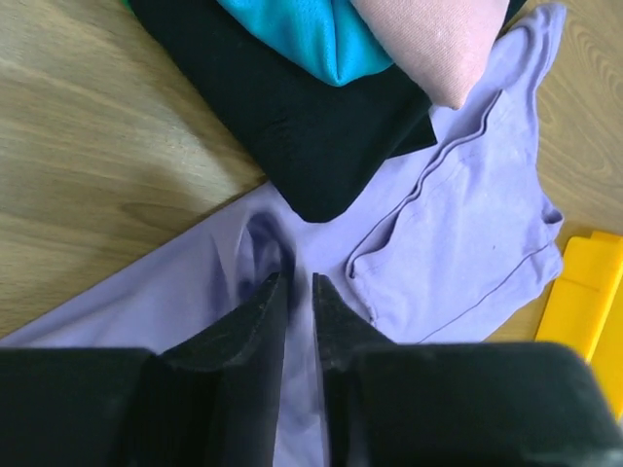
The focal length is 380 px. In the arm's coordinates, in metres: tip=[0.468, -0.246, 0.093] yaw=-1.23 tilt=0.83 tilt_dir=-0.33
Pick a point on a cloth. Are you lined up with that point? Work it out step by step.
Cloth: pixel (444, 240)
Where the gripper would land if lowered straight down: (242, 247)
Offset right in the image ≈ 0.168 m
Offset up in the image ≈ -0.026 m
Image right, in the arm's axes = (cos(yaw), sin(yaw)) = (cos(-1.23), sin(-1.23)) = (0.334, -0.942)
Image up, in the arm's axes = (-sin(yaw), cos(yaw)) = (0.942, 0.334)
Move = offset right × image right + offset up × image up = 0.168 × (0.334, -0.942) + (-0.026) × (0.942, 0.334) = (0.032, -0.167) m
New position = tip + move = (0.468, -0.246) + (0.032, -0.167) = (0.500, -0.413) m
Length of the move = √(0.032² + (-0.167)²) = 0.170 m
Lined up (within 0.02 m)? 0.170 ≥ 0.02, so no
